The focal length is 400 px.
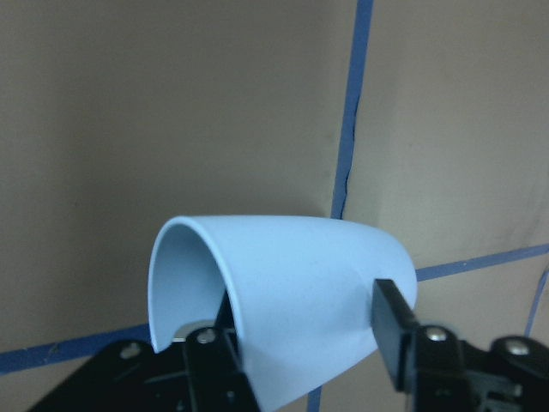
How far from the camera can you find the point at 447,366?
3.70 inches

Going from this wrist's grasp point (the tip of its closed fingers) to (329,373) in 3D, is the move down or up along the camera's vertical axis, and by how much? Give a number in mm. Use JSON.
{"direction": "down", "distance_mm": 26}

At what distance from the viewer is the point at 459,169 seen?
269 millimetres

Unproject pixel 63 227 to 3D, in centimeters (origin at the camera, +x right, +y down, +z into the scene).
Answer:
(-8.7, 0.9, 16.0)

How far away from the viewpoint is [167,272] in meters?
0.18

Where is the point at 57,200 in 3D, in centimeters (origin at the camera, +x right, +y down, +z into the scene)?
(-8.7, -0.2, 15.6)

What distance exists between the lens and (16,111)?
14.2 cm

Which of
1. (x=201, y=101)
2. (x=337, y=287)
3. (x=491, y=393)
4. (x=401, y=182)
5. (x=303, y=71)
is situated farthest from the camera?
(x=401, y=182)

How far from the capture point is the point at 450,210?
0.904 ft

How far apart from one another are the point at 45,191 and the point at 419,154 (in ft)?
0.66

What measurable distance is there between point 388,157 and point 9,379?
21.3 centimetres

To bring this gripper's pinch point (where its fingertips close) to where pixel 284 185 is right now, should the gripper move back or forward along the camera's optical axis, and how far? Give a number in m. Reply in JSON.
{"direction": "forward", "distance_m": 0.046}

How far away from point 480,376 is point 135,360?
85 mm

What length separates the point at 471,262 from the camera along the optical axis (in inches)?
12.00

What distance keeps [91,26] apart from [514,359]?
0.17 metres

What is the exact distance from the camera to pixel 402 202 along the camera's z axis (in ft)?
0.82

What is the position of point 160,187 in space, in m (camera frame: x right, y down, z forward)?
(-0.052, -0.007, 0.175)

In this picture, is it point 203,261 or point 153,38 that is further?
point 203,261

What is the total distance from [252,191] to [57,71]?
0.10 meters

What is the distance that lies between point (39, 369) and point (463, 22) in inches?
11.14

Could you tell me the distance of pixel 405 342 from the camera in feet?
0.36

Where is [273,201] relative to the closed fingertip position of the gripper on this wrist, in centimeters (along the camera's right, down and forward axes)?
(-1.6, -4.0, 4.5)

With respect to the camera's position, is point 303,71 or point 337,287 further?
point 303,71

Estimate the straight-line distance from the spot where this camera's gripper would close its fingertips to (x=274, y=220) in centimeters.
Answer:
3.6

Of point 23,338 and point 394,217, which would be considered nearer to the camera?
point 23,338

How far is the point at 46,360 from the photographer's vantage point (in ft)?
0.56

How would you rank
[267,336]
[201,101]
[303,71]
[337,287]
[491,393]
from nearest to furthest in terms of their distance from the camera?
[491,393] → [267,336] → [337,287] → [201,101] → [303,71]
